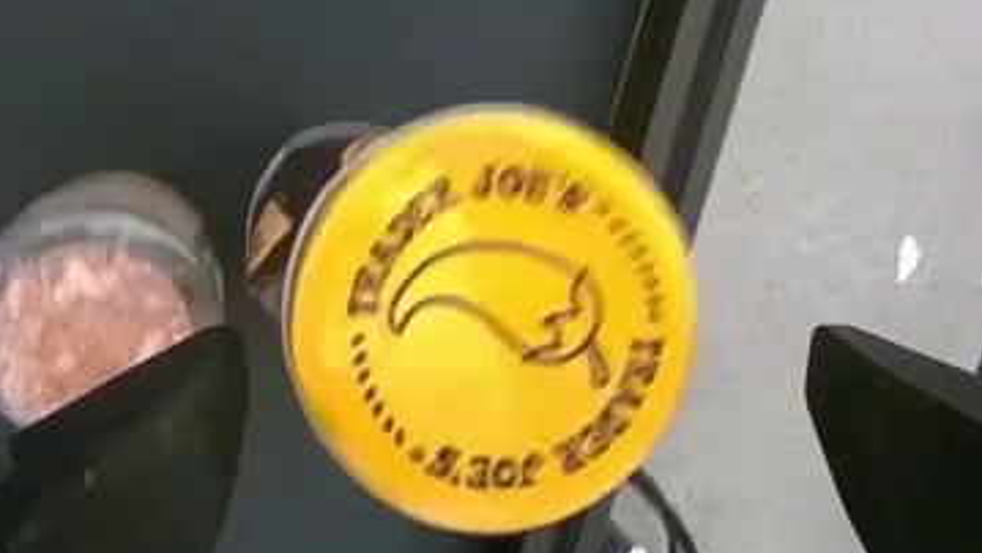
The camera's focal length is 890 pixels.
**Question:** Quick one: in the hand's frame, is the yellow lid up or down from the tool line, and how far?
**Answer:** 1.1 centimetres up

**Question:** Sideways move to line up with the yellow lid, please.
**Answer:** 0.4 centimetres to the left

